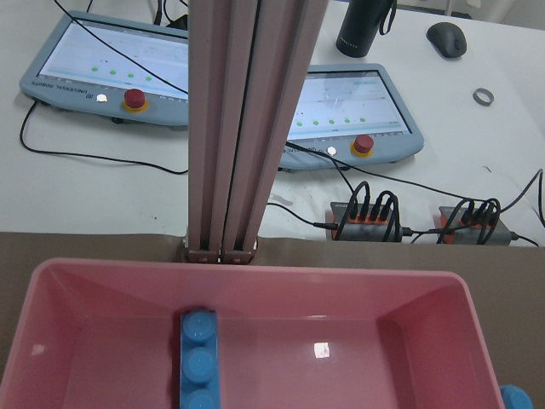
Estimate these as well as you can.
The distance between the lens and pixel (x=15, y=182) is 52.8 cm.
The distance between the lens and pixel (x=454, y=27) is 89.8 cm.
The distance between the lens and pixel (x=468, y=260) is 46.0 cm.
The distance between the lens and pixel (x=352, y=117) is 66.6 cm.
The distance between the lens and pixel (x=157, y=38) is 69.1 cm.
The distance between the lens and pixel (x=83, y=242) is 38.6 cm.
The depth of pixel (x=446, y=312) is 33.4 cm.
